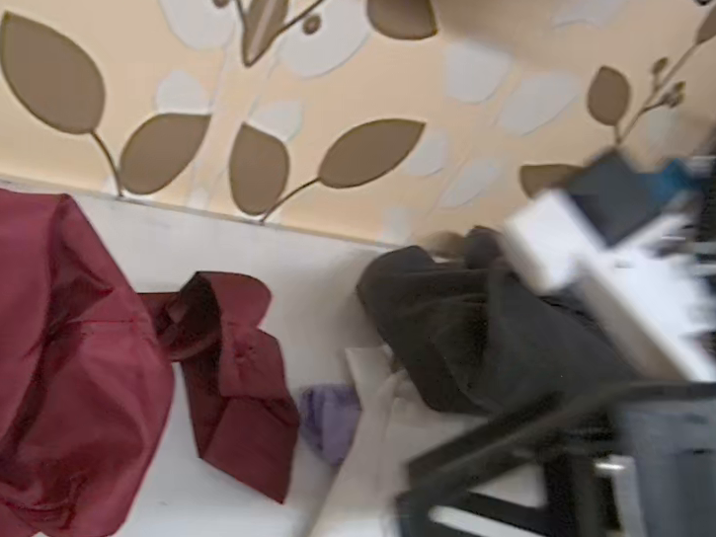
How far away does pixel (5, 314) sit from the point where this was shot, in inches? Round it. Reply in plain English.
Answer:
That's 11 inches.
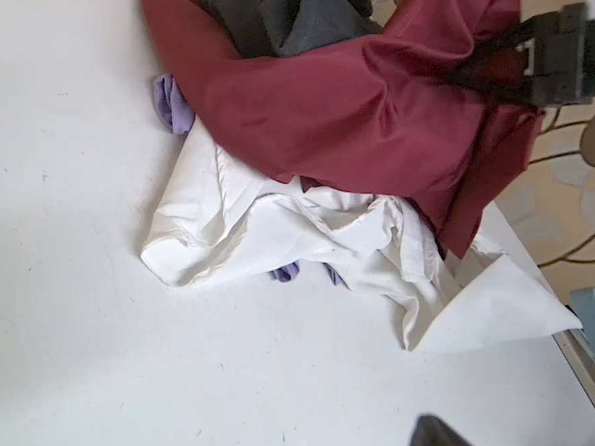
How far away does pixel (284, 81) sit from the point where this was shot, in inches? Round it. Reply in plain English.
Answer:
That's 15 inches.
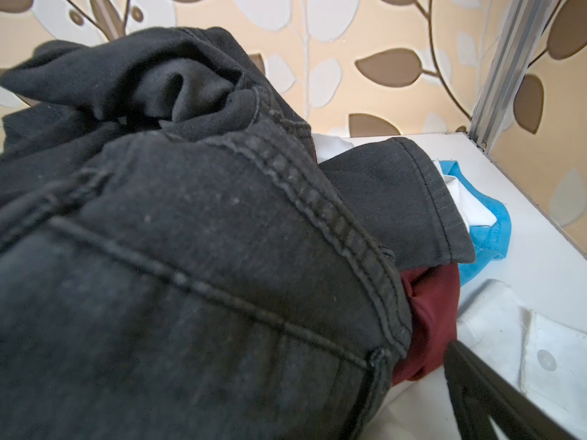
How far away does pixel (333, 132) sit from the point where this was shot, in inches? Round it. Reply in plain English.
Answer:
That's 18 inches.
